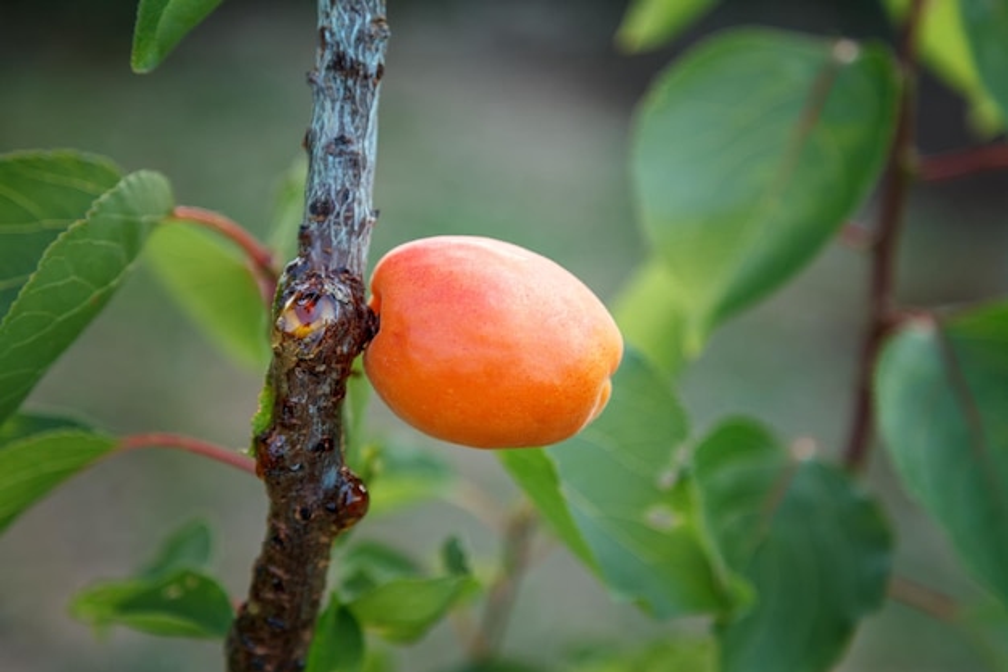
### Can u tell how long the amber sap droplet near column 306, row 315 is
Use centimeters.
1.0 cm

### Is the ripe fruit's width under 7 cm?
yes

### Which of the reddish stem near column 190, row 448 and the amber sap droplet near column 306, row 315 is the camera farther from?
the reddish stem

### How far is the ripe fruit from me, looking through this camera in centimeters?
31.0 cm

